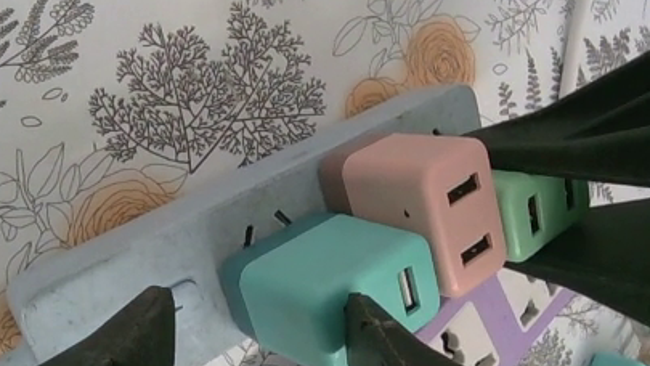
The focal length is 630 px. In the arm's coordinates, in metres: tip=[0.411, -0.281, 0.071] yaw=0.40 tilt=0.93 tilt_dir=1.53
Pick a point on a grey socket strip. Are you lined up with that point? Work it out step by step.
Grey socket strip: at (130, 272)
Spot straight below the gripper: (198, 284)
Offset right in the picture ≈ -0.020 m
Offset up in the picture ≈ 0.005 m
Picture right, in the arm's axes = (cos(yaw), sin(yaw)) = (cos(0.40), sin(0.40)) = (0.921, 0.389)
Picture up, in the arm's axes = (-sin(yaw), cos(yaw)) = (-0.389, 0.921)
Move = offset right × picture right + offset up × picture up = -0.020 × (0.921, 0.389) + 0.005 × (-0.389, 0.921) = (-0.020, -0.003) m
New position = tip + move = (0.411, -0.281) + (-0.020, -0.003) = (0.391, -0.284) m
Length of the move = √((-0.020)² + (-0.003)²) = 0.02022 m
Lined up (within 0.02 m)? 0.02022 ≥ 0.02, so no
